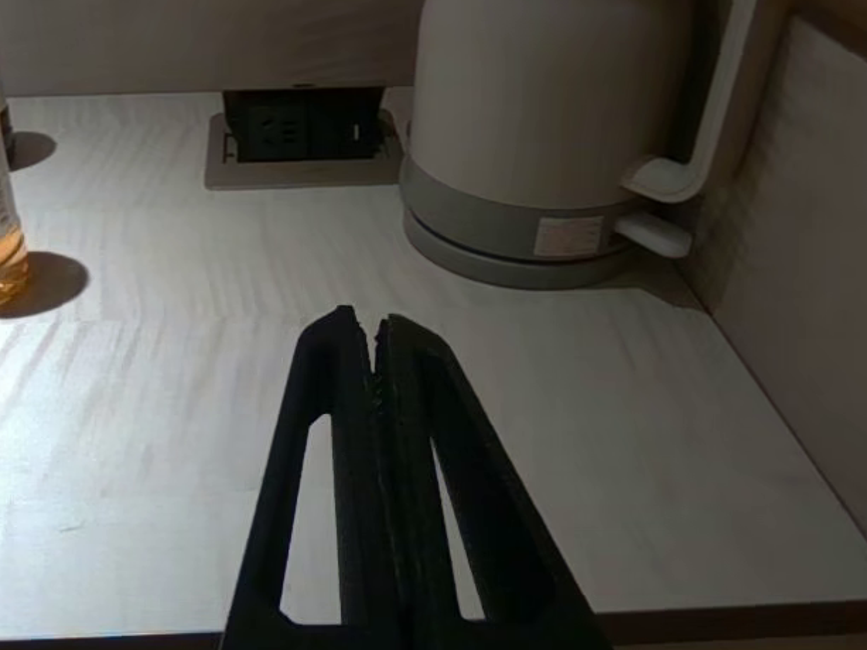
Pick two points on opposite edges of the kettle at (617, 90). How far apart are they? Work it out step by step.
Actual size ≈ 17.0 cm
Endpoints: (417, 52), (753, 117)
Size in the image = √((753 - 417)² + (117 - 52)²) = 342 px
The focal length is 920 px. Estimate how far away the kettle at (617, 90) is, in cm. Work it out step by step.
Distance = focal length × actual size / size in the image = 920 × 17.0 / 342 = 45.7 cm
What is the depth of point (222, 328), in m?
0.474
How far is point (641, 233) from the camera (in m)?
0.472
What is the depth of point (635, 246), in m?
0.508
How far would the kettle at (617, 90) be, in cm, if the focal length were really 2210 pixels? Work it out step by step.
Distance = focal length × actual size / size in the image = 2210 × 17.0 / 342 = 109.9 cm
